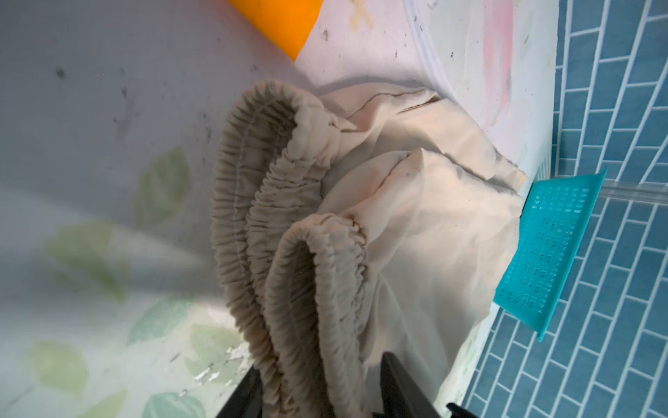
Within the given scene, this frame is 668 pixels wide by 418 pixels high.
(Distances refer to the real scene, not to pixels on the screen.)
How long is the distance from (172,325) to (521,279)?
662mm

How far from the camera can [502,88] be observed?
11.90 inches

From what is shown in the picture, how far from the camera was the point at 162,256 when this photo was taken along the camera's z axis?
99 millimetres

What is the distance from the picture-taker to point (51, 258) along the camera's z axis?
3.05 inches

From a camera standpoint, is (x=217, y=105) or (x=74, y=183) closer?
(x=74, y=183)

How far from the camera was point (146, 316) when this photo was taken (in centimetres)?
10.1

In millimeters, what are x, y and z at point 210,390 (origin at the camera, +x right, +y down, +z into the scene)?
(-64, 86, 132)

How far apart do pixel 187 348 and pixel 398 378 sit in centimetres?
10.1

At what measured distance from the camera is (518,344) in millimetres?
698

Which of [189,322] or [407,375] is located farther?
[189,322]

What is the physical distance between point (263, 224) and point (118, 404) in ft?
0.32

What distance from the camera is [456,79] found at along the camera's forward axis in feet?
0.72

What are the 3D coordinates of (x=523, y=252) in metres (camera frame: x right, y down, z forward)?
(0.454, 0.055, 0.537)

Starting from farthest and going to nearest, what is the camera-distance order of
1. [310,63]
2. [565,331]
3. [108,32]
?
1. [565,331]
2. [310,63]
3. [108,32]

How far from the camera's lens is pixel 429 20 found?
0.17 meters

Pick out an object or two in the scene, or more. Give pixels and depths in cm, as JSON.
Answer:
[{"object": "gathered elastic waistband", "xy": [275, 217], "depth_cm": 10.4}]

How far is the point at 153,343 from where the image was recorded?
10.5cm

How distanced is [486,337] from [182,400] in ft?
2.65
